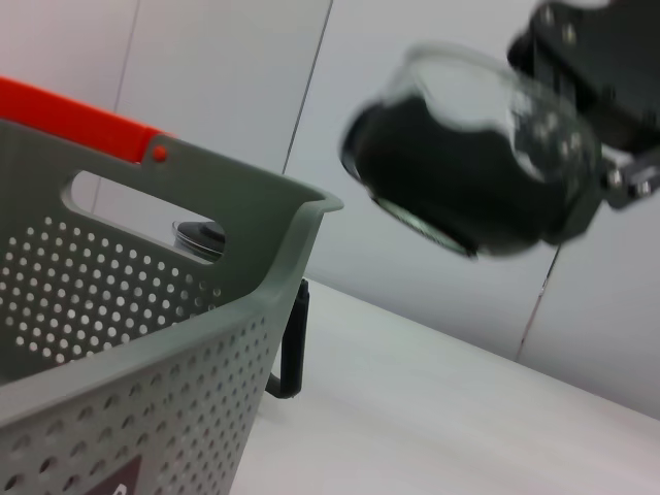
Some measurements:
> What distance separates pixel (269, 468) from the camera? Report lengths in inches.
roughly 16.4in
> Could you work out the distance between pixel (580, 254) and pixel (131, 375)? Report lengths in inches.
roughly 28.7in
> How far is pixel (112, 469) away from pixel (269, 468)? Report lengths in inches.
roughly 9.7in
